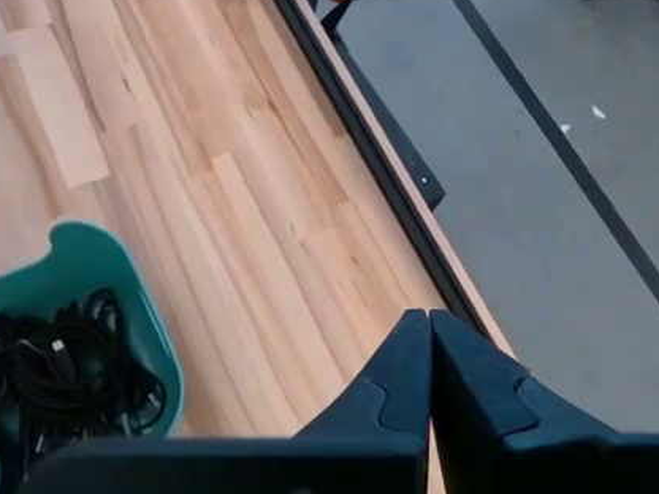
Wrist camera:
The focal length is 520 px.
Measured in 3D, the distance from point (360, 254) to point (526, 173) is 4.3 feet.
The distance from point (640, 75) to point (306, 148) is 6.2 feet.
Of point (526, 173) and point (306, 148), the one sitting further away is point (526, 173).
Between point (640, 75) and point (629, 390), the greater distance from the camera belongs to point (640, 75).
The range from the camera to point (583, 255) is 5.1 feet.
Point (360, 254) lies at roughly 1.8 feet from the camera.
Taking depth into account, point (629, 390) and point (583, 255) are 1.4 feet apart.
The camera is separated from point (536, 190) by 5.4 feet.
